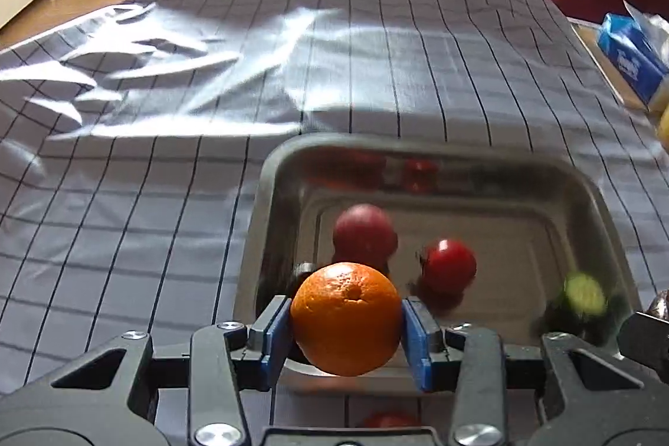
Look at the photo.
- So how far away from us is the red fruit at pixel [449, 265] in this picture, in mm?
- 262 mm
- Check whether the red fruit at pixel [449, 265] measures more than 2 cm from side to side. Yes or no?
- yes
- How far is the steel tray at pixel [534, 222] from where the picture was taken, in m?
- 0.318 m
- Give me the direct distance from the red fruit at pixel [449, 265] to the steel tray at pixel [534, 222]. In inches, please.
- 4.0 in
